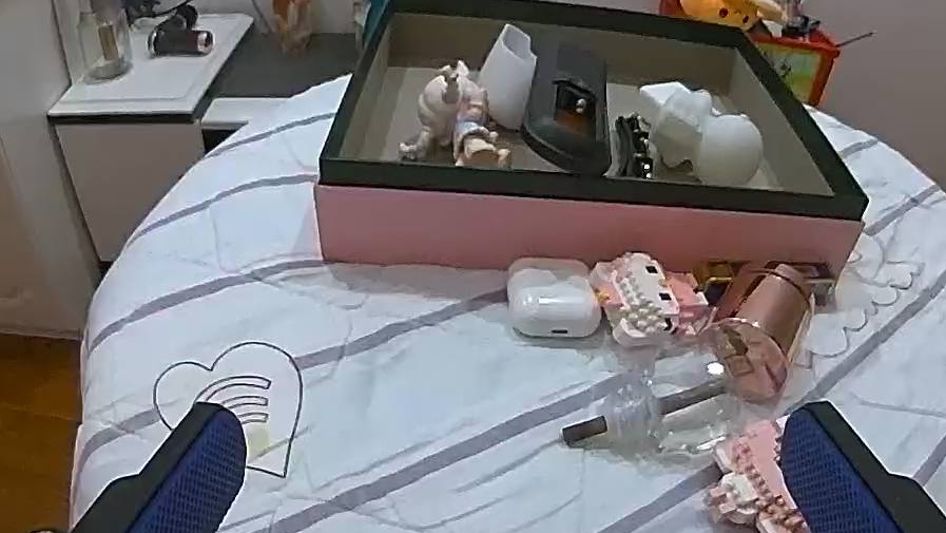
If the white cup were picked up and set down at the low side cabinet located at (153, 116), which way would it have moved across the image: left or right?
Left.

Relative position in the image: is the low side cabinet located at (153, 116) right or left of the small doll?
Left.

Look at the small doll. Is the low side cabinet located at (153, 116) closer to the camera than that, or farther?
Farther.

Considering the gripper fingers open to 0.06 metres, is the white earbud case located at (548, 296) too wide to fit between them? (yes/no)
No.

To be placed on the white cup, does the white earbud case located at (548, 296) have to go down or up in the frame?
Up.

